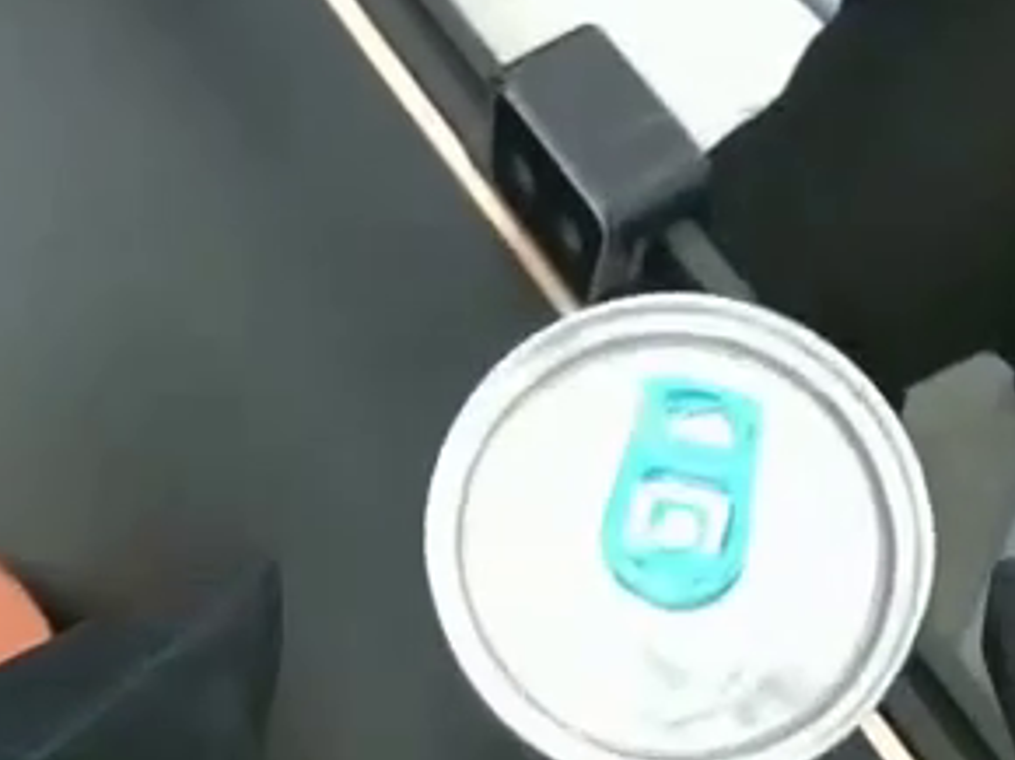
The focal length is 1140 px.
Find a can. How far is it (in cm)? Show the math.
Pixel: (677, 509)
Endpoints: (498, 365), (855, 722)
Apparent size = √((855 - 498)² + (722 - 365)²) = 505 px
Actual size ≈ 4.9 cm
Depth = focal length · actual size / apparent size = 1140 · 4.9 / 505 = 11.1 cm
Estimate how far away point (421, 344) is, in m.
0.26
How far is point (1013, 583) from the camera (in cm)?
10.2
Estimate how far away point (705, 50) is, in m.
1.03
